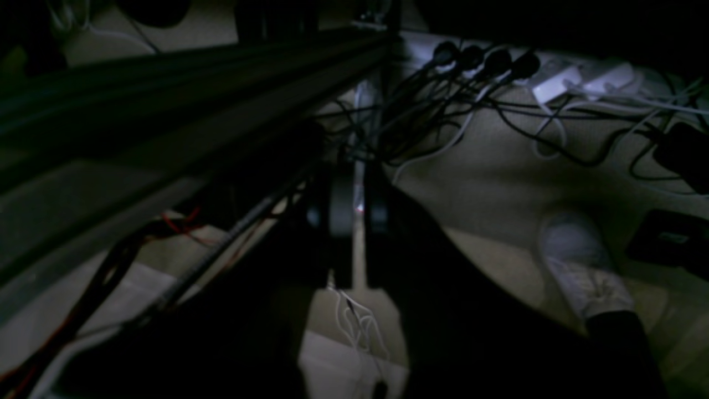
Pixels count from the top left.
**Quick one: the surface at <432, 132> nearer the lens than the power strip at <553, 77>? Answer yes or no.**
No.

**In this photo, does the surface at <492, 129> lie less than 0.3 metres from the point the shot was taken from? Answer yes or no.**
No.

**I'm checking: the surface at <490, 152> further than 0.31 metres from the camera? Answer yes or no.**
Yes.

**From the camera's point of view, which is nearer: the surface at <638, 202> or the surface at <504, 256>?**
The surface at <638, 202>.

